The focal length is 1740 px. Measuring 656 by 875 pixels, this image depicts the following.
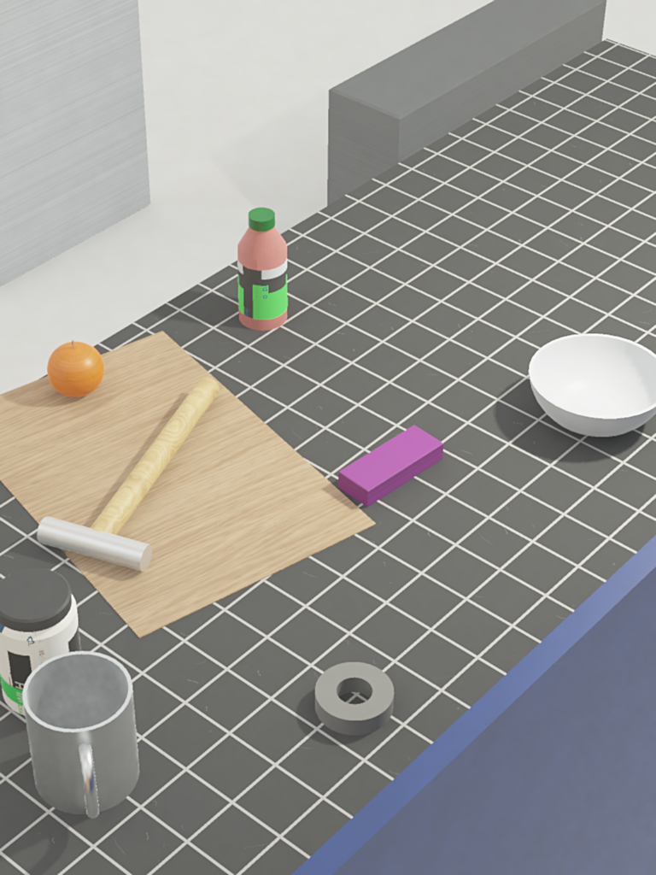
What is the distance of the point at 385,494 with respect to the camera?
1.752 meters

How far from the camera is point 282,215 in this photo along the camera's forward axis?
11.634 feet

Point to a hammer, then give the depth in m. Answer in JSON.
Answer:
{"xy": [131, 493], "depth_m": 1.715}

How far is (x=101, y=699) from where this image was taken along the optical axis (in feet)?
4.827

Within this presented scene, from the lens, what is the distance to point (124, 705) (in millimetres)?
1395

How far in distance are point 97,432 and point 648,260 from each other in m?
0.717

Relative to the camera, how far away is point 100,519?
168.2 cm

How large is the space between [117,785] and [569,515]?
21.81 inches

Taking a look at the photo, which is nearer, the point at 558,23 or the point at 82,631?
the point at 82,631

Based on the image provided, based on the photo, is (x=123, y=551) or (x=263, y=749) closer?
(x=263, y=749)

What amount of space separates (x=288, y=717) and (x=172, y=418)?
411mm

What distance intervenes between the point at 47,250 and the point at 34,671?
2065 mm

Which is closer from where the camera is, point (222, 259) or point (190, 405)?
point (190, 405)

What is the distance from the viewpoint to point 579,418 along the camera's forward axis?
1777 mm

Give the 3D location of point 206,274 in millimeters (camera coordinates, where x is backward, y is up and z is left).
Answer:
(-3375, 316, 237)

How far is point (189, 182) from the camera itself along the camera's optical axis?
364.5 cm

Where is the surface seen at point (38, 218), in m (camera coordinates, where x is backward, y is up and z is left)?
(-3.329, 0.420, 0.556)

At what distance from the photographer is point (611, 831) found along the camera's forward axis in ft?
5.163
